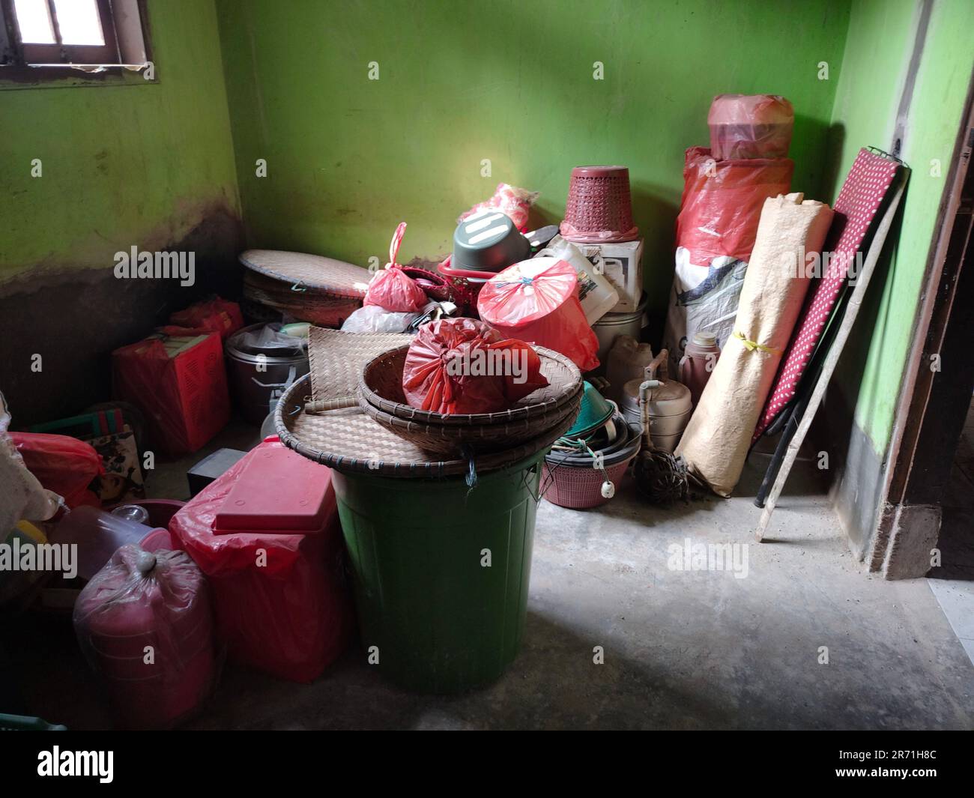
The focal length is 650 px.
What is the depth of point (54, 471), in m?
2.15
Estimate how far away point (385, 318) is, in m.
3.17
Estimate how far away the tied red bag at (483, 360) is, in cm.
149.8
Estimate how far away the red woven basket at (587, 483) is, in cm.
272.1
